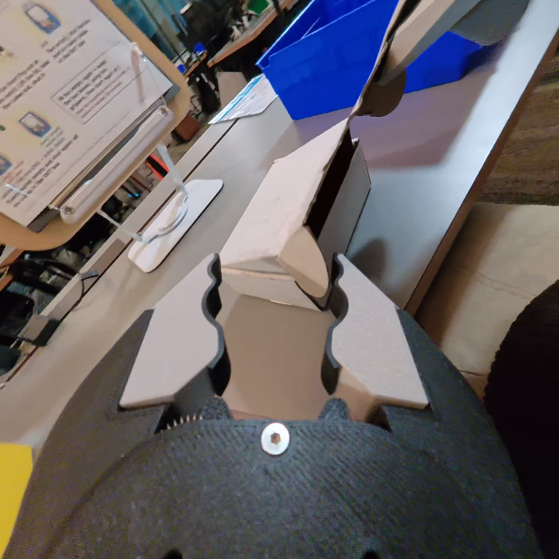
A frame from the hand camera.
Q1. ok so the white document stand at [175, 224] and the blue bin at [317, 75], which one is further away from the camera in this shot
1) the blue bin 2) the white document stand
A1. 2) the white document stand

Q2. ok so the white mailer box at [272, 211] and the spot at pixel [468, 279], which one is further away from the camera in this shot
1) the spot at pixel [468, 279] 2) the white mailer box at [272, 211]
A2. 1) the spot at pixel [468, 279]

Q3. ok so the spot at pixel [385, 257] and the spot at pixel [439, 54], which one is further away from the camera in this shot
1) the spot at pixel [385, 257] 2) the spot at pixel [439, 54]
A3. 2) the spot at pixel [439, 54]

